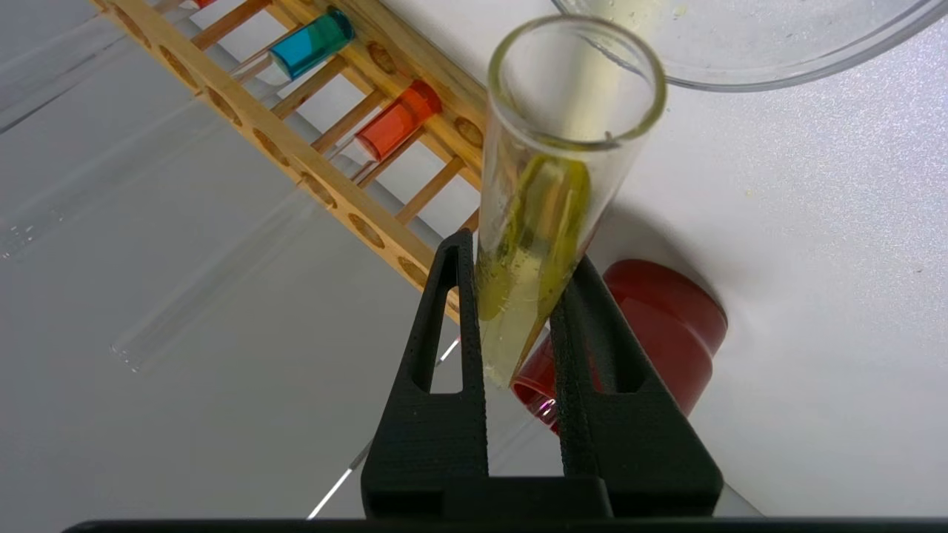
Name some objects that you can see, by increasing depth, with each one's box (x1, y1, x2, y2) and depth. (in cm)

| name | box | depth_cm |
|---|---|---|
| clear glass dish | [553, 0, 948, 92] | 14.4 |
| red plastic cup | [512, 260, 727, 432] | 22.6 |
| wooden test tube rack | [90, 0, 487, 290] | 24.0 |

